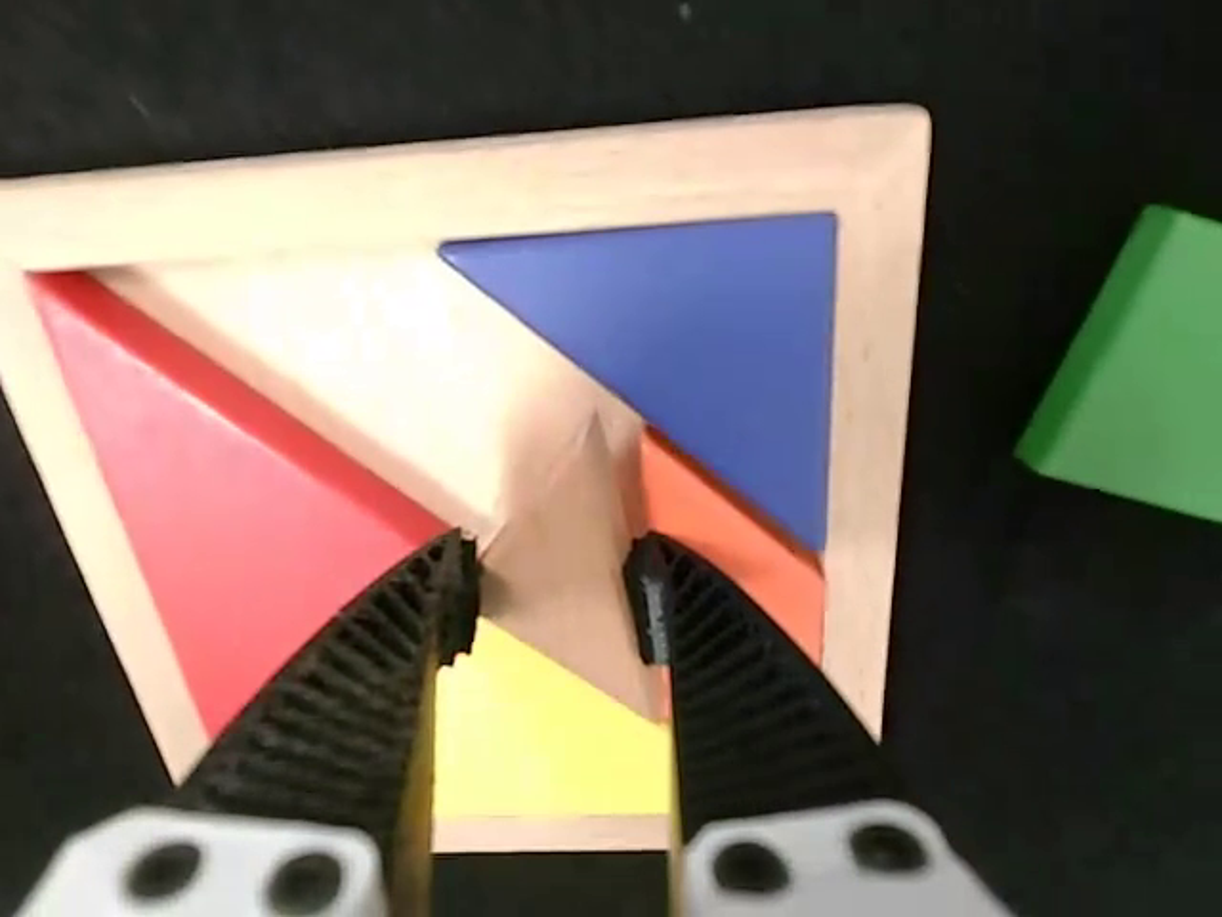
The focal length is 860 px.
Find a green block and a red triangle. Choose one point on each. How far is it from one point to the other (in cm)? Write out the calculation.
Green block: pixel (1127, 384), depth ≈ 11.1 cm
Red triangle: pixel (210, 516), depth ≈ 13.0 cm
Gap across the image ≈ 12.9 cm
Depth gap = 13.0 - 11.1 = 1.9 cm
Straight-line distance = sqrt(gap across the image^2 + depth gap^2) = sqrt(12.9^2 + 1.9^2) = 13.0 cm
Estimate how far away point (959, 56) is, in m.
0.102
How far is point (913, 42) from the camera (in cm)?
10.1
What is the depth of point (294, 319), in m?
0.123
